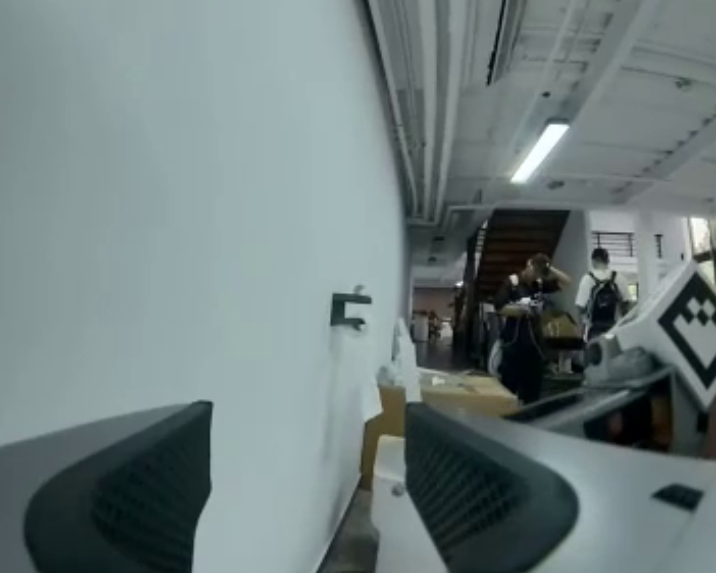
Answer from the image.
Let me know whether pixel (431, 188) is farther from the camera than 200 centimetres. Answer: yes
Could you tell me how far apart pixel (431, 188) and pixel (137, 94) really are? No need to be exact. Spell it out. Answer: three hundred sixty-four centimetres
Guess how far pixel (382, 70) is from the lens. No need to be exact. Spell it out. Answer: one hundred eighty-nine centimetres
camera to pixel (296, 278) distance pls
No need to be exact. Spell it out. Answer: sixty-four centimetres
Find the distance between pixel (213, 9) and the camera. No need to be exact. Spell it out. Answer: twenty-nine centimetres
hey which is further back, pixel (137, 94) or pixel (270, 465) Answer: pixel (270, 465)
